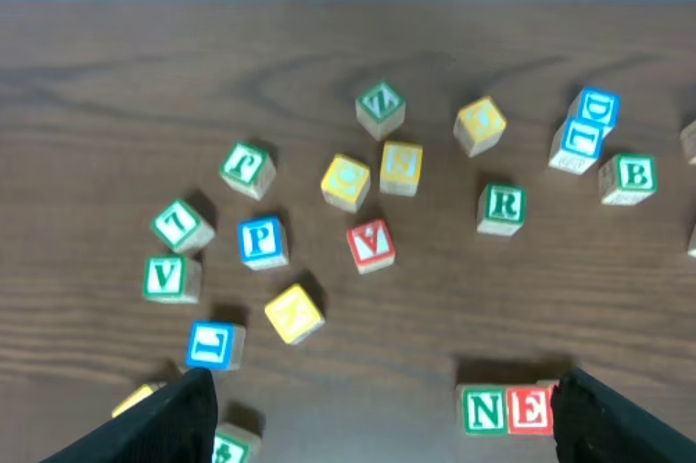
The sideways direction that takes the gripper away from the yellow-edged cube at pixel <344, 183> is right.
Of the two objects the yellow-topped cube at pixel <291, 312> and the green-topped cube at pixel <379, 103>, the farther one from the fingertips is the green-topped cube.
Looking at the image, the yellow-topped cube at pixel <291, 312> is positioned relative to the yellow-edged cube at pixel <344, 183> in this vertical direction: down.
